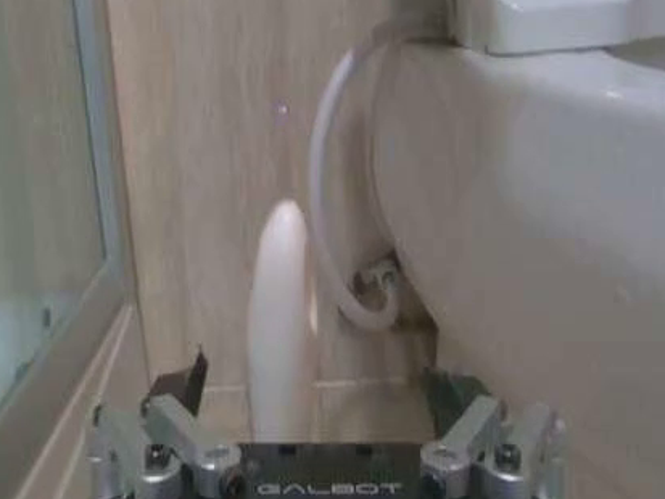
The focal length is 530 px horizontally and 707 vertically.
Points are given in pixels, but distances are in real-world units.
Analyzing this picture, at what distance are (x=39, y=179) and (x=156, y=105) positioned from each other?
156 mm

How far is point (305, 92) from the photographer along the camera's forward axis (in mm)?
662

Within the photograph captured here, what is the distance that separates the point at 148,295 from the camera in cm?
68.5

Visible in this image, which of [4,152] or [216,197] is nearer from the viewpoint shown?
[4,152]

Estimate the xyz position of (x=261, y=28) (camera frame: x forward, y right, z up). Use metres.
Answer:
(0.642, -0.090, 0.208)

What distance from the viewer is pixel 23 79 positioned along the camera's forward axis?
1.881 feet

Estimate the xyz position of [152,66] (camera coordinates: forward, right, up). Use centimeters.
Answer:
(64.1, -23.0, 17.4)

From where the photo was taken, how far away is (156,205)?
2.192 ft

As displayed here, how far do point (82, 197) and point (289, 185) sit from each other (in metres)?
0.269

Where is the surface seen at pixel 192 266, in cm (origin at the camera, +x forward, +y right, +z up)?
(68.4, -18.8, -1.7)

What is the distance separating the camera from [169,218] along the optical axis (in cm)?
67.2

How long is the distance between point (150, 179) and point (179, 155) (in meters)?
0.045

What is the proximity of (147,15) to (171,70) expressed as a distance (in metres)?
0.058

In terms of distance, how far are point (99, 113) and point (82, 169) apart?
6.0 centimetres

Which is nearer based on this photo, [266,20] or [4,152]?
[4,152]

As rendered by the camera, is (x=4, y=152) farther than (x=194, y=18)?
No

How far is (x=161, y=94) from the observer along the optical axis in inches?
25.48

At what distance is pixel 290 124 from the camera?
667 millimetres

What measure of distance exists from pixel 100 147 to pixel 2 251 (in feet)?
0.518

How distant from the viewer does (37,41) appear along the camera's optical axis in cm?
59.1

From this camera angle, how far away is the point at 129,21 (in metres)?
0.631
